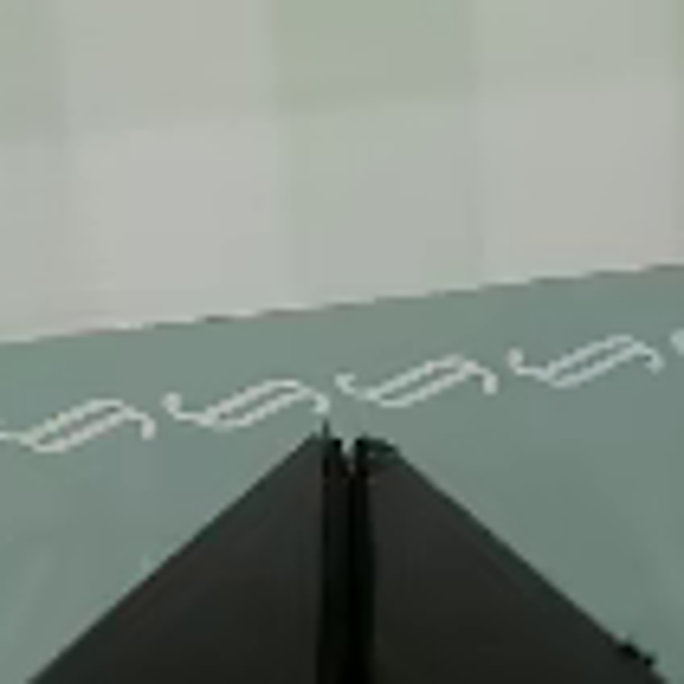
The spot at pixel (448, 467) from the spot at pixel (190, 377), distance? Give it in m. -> about 0.057 metres
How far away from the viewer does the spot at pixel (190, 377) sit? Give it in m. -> about 0.309 metres
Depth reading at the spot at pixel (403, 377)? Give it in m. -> about 0.315 metres
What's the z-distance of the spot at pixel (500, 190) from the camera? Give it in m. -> about 0.304 metres
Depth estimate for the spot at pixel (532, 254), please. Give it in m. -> about 0.309 metres
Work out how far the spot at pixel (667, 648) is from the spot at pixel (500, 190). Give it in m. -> about 0.112 metres
